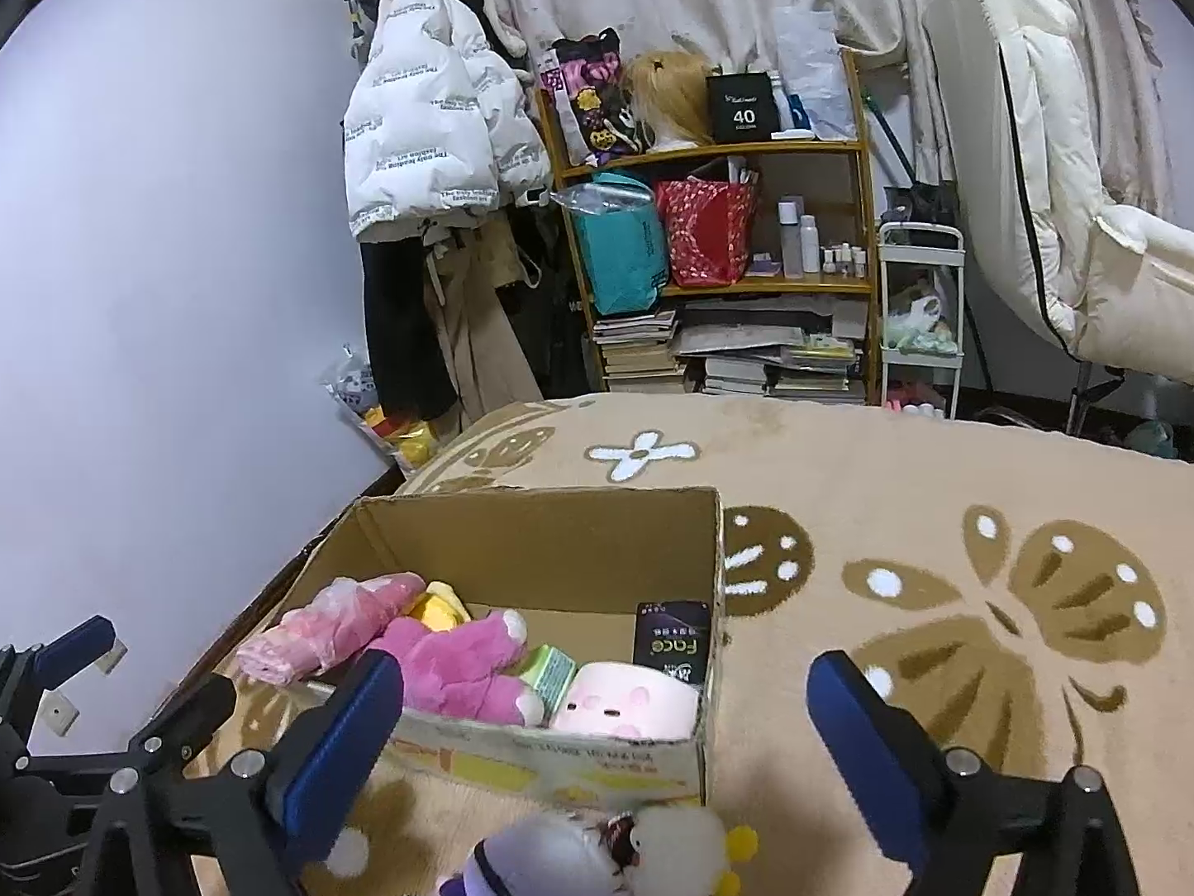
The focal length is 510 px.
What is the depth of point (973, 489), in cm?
37.8
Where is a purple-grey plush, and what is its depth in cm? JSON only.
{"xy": [534, 889], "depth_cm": 17.5}
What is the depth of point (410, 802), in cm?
25.9
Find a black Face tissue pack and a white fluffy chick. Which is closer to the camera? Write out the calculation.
Black Face tissue pack: at (674, 637), depth ≈ 29.7 cm
White fluffy chick: at (678, 865), depth ≈ 18.1 cm
Depths: 18.1 < 29.7
Answer: white fluffy chick
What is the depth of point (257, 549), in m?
1.039
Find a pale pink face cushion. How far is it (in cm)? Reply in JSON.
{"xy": [625, 703], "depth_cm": 22.5}
